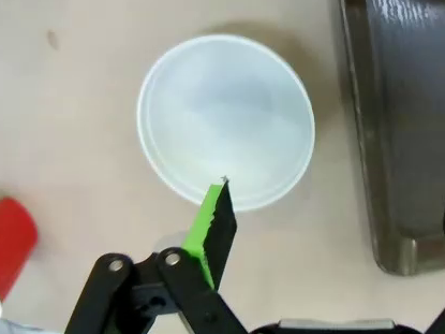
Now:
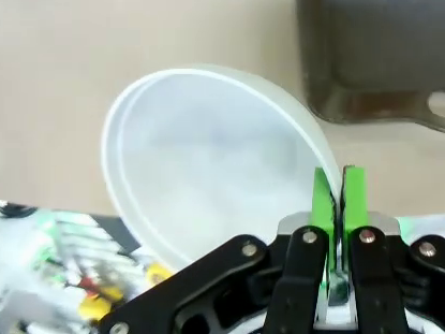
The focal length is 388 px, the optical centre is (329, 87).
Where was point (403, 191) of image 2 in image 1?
out of view
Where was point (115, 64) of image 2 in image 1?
[158, 225]
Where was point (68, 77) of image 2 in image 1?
[104, 233]
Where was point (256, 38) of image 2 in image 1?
[317, 200]
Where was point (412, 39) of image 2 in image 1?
out of view
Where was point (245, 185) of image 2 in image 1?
out of view
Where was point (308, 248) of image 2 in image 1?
on the gripper
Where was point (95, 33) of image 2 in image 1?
[132, 194]
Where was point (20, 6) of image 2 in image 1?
[37, 157]
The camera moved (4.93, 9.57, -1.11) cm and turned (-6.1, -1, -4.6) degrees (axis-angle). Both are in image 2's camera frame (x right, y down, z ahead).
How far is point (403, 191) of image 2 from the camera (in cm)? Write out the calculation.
Same point in image 1: out of view, so can't triangulate
Depth by eye ≈ 36.4 cm
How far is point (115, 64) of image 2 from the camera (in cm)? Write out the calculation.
Same point in image 1: (158, 225)
Lens distortion: too large to triangulate
Depth by eye ≈ 32.4 cm
